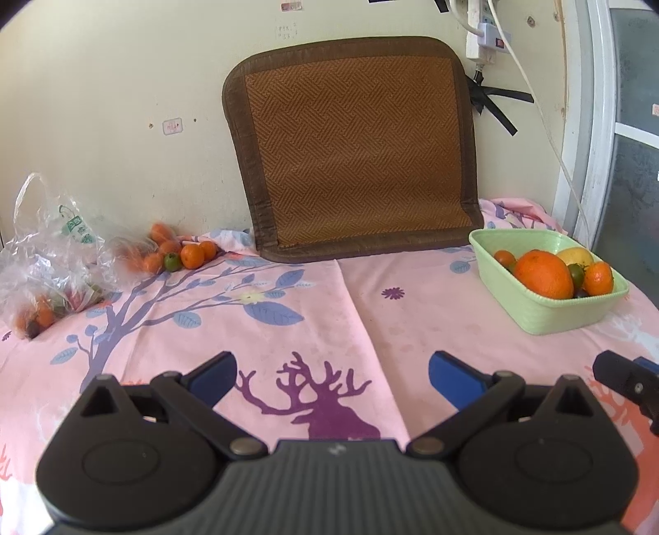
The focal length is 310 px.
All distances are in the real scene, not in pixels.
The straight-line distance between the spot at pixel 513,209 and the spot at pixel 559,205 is 0.16 metres.
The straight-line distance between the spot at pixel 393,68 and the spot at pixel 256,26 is 0.21 metres.
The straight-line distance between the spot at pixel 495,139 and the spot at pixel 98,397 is 0.61 metres.
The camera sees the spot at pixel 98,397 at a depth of 0.07 metres.
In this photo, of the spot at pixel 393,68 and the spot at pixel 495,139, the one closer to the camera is the spot at pixel 393,68.
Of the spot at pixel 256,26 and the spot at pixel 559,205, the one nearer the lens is the spot at pixel 256,26.
